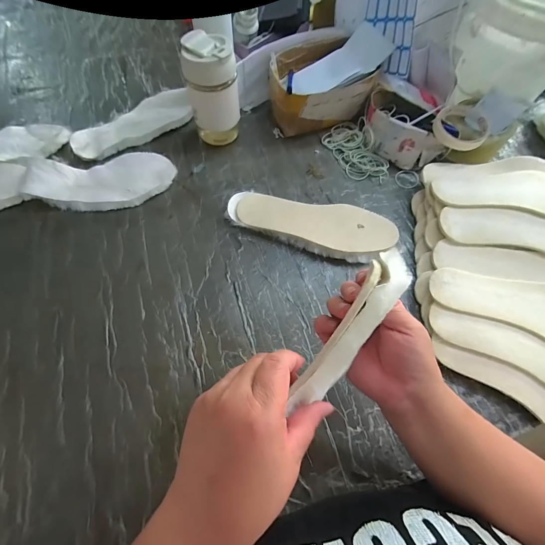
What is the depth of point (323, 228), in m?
0.461
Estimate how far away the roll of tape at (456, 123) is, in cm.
50.2
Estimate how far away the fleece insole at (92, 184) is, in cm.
49.6
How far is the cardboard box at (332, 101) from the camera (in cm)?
57.1
